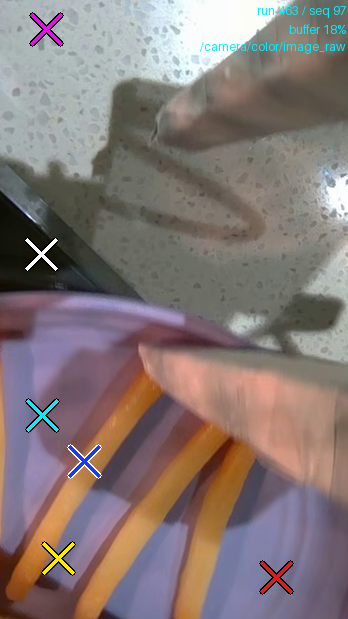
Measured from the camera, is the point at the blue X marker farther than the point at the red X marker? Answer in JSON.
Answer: {"result": false}
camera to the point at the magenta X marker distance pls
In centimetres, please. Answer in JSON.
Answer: {"result_cm": 15}
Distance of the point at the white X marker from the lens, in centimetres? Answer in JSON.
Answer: {"result_cm": 14}
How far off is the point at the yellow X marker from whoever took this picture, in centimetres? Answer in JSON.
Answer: {"result_cm": 16}
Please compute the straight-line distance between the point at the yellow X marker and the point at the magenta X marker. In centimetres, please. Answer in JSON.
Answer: {"result_cm": 18}
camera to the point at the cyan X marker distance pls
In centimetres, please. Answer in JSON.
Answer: {"result_cm": 14}
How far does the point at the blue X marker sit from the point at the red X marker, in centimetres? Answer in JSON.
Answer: {"result_cm": 8}
